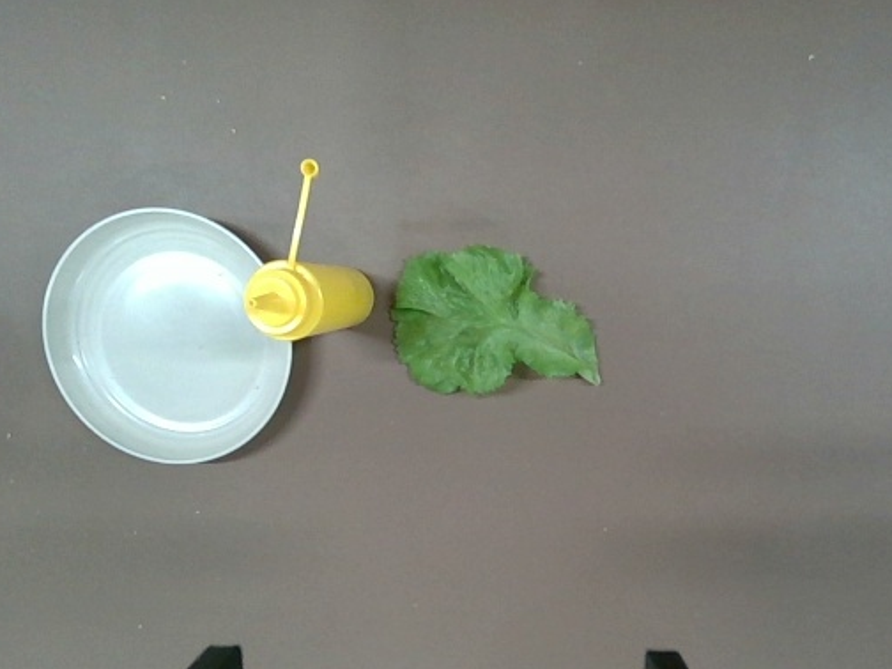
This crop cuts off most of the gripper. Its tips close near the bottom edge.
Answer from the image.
> which direction should the robot hand go, and how much, to face the yellow plastic squeeze bottle at pixel column 296, row 299 straight on
Give it in centimetres.
In the wrist camera view, aligning the jaws with the yellow plastic squeeze bottle at pixel column 296, row 299 takes a move of 9.9 cm left and 9.9 cm up.
> Determine if the end effector, advanced 20 cm along its pointing direction, would still be short of the yellow plastic squeeze bottle at pixel column 296, row 299.
yes
